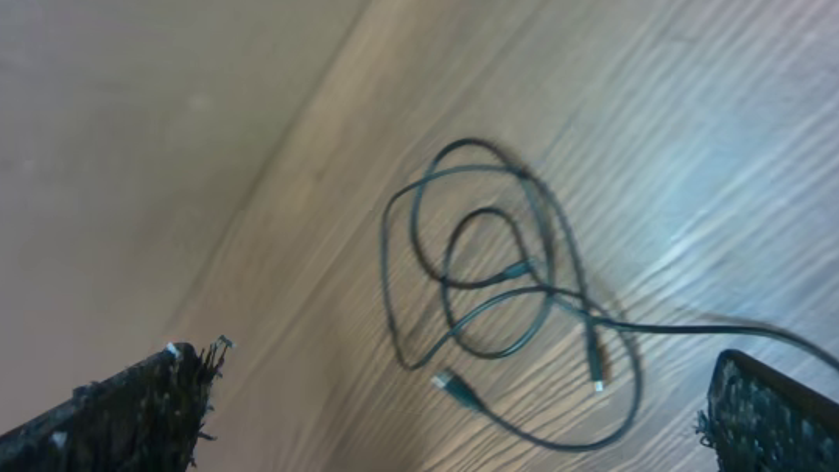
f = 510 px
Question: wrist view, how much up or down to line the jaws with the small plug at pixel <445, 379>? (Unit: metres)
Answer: down 0.269 m

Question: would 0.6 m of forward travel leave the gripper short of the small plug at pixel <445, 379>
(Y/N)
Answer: N

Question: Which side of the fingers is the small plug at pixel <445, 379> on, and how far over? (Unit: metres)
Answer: left 0.021 m

